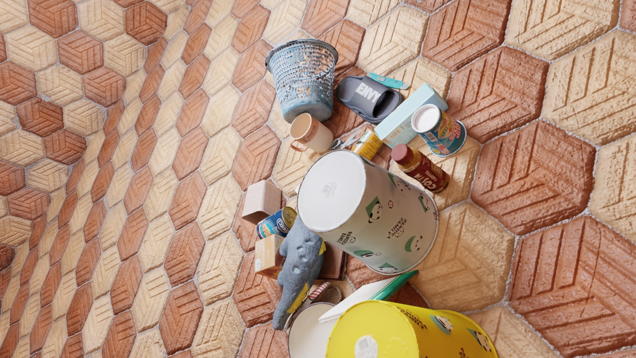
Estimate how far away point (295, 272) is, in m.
1.105
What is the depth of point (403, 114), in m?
1.102
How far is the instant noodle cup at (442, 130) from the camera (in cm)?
104.3
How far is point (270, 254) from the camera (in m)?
1.211
